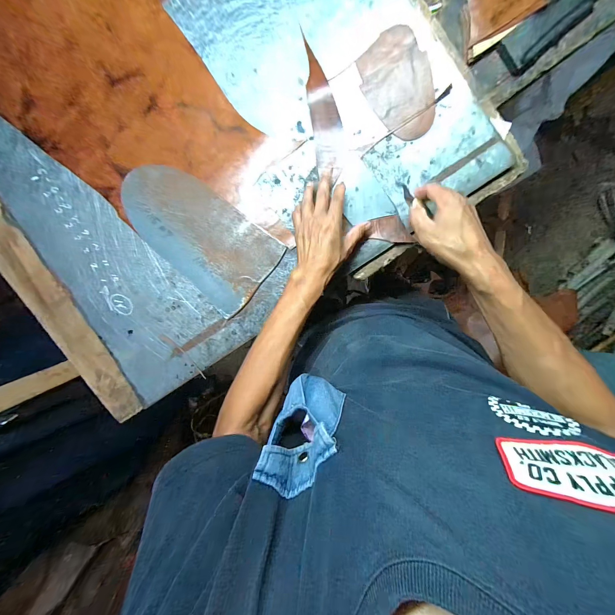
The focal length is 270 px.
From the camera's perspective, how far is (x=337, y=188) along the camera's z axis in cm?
40.9

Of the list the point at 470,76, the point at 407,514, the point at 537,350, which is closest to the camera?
the point at 407,514

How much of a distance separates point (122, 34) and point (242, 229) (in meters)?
0.366

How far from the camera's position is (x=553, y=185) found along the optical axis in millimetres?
1234

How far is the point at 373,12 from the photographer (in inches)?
16.29

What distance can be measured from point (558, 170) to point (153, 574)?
1808 millimetres

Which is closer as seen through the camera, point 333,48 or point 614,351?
point 333,48

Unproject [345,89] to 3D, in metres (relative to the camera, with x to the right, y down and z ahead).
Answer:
(0.060, -0.346, 0.425)

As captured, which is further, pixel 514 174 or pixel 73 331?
pixel 73 331

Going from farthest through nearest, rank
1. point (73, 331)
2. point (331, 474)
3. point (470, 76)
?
point (73, 331) → point (470, 76) → point (331, 474)

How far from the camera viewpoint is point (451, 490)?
167 millimetres

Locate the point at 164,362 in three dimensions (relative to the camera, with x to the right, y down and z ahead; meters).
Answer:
(-0.270, 0.103, 0.505)

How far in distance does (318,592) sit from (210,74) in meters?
0.631

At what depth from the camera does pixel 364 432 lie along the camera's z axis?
0.732ft

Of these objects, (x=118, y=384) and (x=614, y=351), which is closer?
(x=118, y=384)

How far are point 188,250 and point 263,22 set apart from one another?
0.383 metres

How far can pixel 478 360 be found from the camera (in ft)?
0.996

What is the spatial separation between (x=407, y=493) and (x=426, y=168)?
446 mm

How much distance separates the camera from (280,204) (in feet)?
1.510

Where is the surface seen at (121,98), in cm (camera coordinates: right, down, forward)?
(-31.4, -35.3, 45.2)

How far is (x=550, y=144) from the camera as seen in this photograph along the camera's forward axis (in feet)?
3.830

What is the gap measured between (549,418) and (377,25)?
1.862 feet

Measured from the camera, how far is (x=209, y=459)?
27.1 cm
